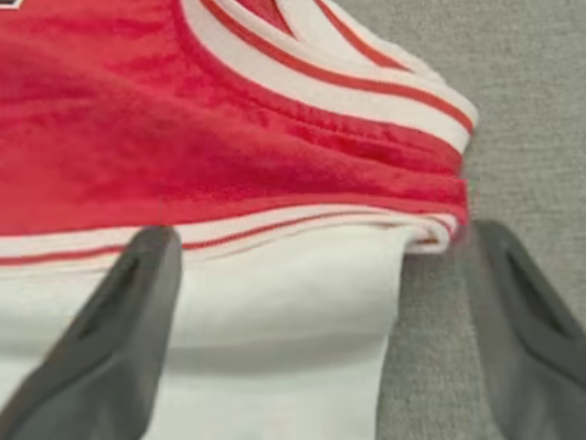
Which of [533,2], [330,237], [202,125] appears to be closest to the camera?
[330,237]

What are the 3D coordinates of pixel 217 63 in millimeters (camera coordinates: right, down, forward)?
(-22, -45, 200)

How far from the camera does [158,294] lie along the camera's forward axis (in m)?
0.095

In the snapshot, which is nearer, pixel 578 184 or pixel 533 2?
pixel 578 184

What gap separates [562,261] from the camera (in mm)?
163

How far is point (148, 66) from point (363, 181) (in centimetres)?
8.4

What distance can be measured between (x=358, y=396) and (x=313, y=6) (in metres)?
0.128

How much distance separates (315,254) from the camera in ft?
0.464

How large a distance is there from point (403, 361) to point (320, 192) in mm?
42

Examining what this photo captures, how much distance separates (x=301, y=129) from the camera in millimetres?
184

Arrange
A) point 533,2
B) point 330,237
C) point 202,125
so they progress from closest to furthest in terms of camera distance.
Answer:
point 330,237
point 202,125
point 533,2

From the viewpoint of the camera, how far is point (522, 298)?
0.297 feet

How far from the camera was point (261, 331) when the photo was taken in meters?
0.143

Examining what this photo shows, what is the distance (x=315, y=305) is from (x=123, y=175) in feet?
0.211

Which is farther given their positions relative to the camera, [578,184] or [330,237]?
[578,184]

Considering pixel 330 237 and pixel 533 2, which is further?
pixel 533 2

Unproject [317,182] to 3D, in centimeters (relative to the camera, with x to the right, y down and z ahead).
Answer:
(0.6, -0.9, 16.4)

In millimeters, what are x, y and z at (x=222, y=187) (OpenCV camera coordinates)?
(-17, -8, 170)

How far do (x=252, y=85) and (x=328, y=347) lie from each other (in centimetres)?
8.2

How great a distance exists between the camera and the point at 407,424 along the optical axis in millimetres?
144

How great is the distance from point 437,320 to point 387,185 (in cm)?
3.2

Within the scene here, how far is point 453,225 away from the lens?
0.499ft

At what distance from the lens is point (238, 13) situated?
198mm
